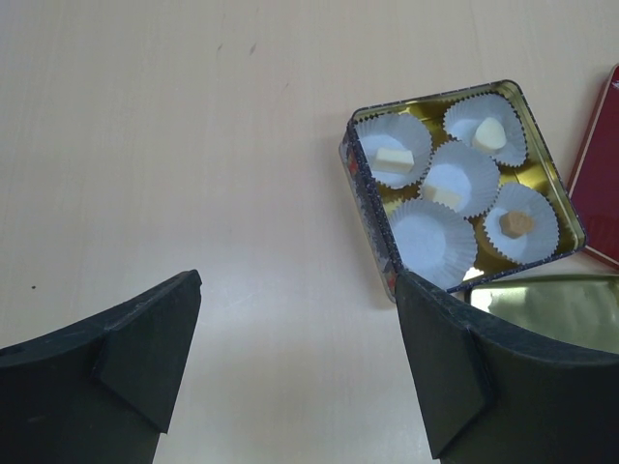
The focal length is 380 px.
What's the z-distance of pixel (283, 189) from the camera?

approximately 35.5 centimeters

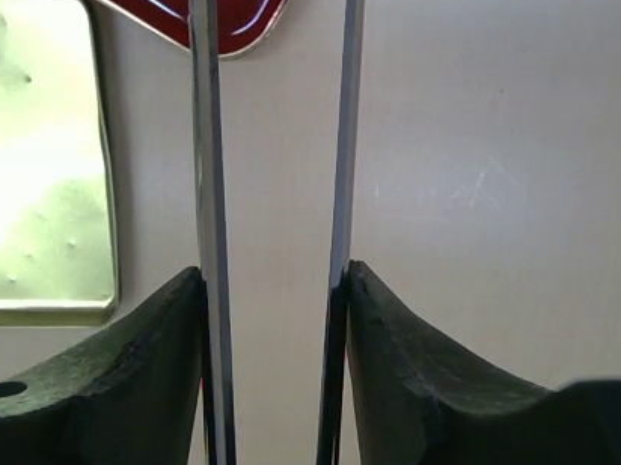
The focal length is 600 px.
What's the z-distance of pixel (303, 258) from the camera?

approximately 31.9 centimeters

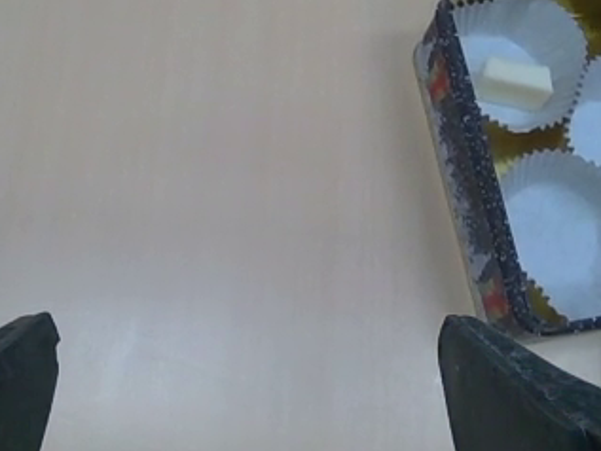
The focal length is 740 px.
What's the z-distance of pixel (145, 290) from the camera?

approximately 34.5 centimeters

